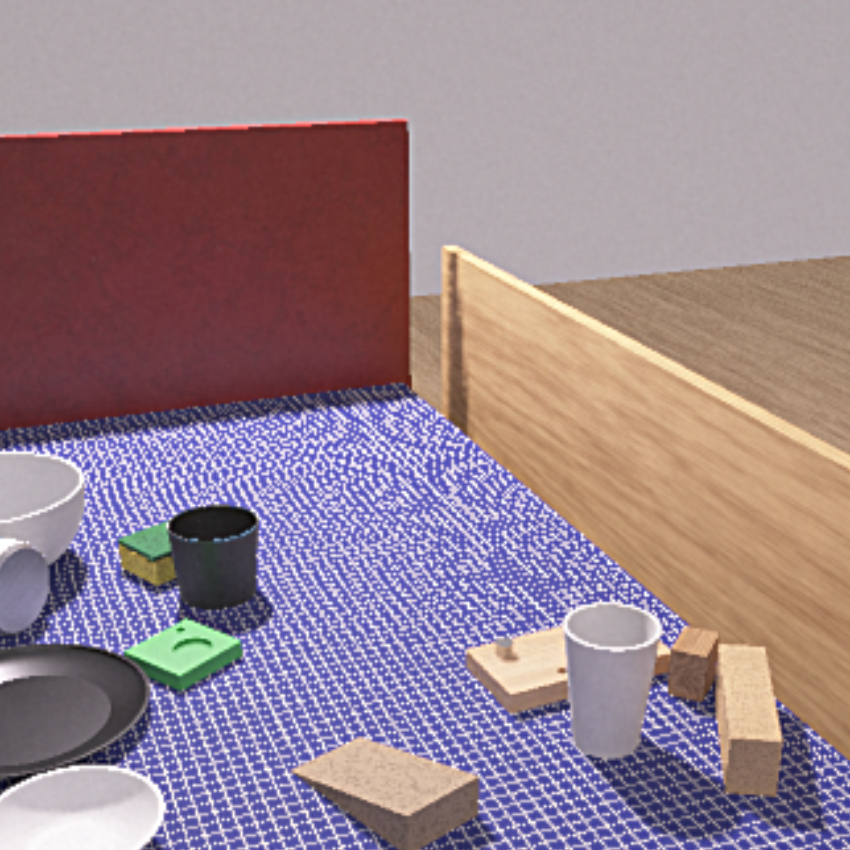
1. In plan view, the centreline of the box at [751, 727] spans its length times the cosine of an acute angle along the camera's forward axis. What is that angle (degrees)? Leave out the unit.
9
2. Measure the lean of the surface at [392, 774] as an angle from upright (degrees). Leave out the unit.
76
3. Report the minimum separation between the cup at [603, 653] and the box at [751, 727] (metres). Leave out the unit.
0.057
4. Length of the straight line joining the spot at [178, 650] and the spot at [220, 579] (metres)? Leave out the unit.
0.098
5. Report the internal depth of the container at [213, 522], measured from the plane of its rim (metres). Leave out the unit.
0.068
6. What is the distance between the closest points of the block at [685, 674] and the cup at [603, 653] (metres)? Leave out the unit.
0.057
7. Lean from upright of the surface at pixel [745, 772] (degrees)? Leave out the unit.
0
